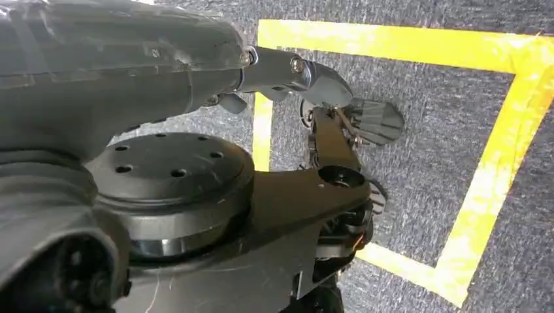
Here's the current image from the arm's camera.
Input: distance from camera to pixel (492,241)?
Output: About 490 millimeters
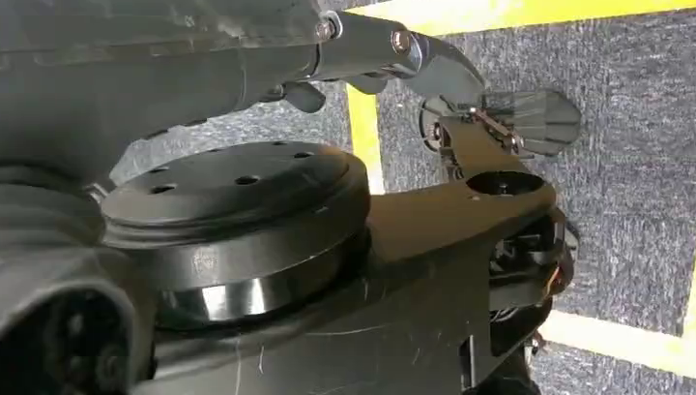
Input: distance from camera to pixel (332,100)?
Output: About 642 millimeters
